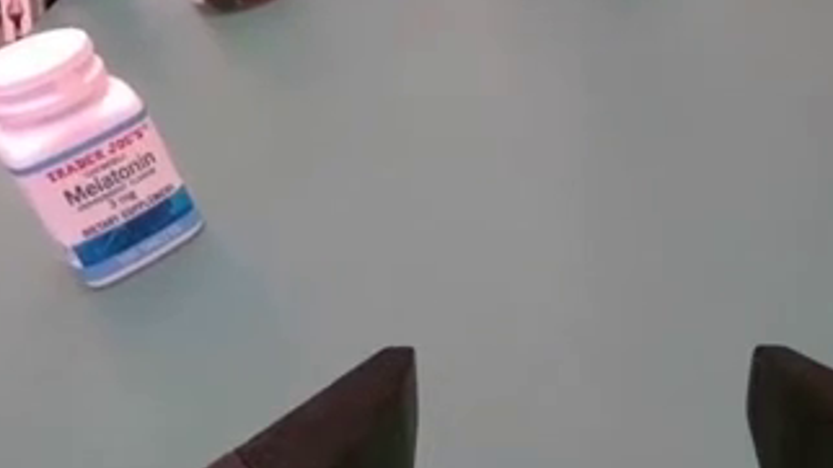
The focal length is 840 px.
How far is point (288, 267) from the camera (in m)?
0.299
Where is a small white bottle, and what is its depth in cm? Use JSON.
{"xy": [78, 148], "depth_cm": 28.1}
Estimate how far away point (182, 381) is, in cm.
26.3
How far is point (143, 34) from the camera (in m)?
0.492
